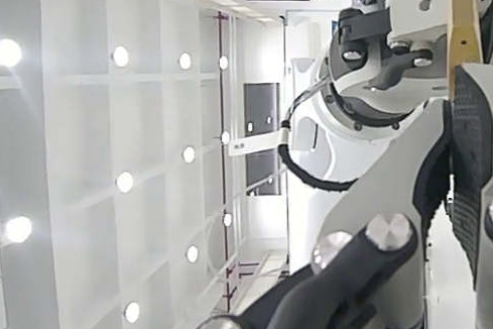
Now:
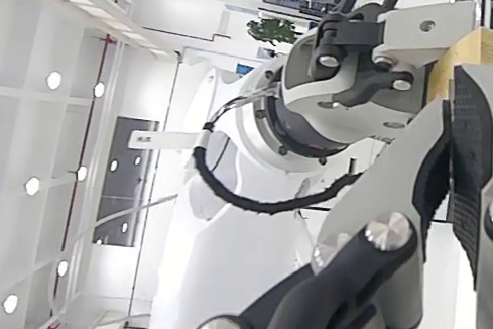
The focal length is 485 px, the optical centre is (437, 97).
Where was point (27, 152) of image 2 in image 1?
[178, 127]
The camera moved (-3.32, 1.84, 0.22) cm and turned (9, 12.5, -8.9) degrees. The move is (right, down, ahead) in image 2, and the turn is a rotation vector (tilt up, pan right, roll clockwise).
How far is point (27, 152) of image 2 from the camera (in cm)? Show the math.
Same point in image 1: (178, 127)
Lens distortion: too large to triangulate
Estimated depth ≈ 481.5 cm
